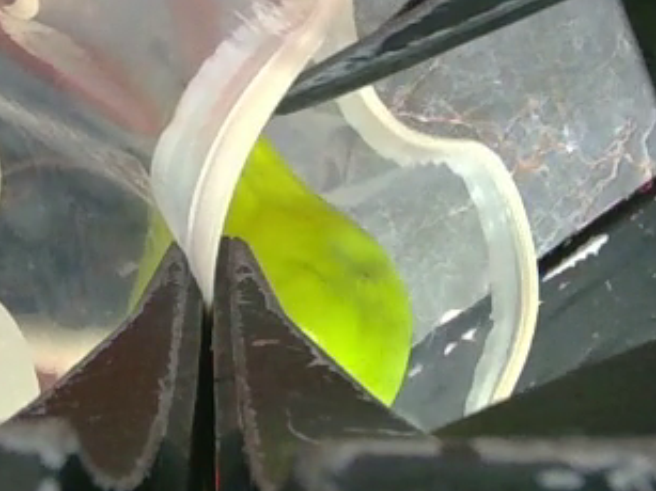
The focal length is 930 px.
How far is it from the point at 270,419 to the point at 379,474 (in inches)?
1.94

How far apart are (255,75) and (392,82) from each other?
0.982ft

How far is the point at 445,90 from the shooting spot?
1.455ft

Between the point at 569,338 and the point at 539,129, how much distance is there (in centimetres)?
10.2

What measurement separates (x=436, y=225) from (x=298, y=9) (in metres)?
0.292

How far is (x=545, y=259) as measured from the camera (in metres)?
0.467

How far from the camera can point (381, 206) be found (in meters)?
0.424

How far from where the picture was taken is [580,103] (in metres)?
0.479

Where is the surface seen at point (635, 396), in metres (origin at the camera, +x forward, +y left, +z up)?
(0.175, -0.054, -0.026)

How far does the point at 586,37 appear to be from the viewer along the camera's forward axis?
0.482m

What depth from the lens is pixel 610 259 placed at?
1.576 feet

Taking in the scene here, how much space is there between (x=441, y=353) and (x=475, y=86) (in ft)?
0.419

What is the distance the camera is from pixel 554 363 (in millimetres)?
462

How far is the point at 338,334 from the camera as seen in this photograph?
0.215 m

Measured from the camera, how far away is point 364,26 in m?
0.424

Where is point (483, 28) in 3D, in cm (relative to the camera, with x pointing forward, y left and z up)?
(15.0, -2.5, 3.5)

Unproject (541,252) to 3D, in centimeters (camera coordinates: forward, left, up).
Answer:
(46.4, -10.2, -0.2)

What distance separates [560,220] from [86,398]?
1.339ft
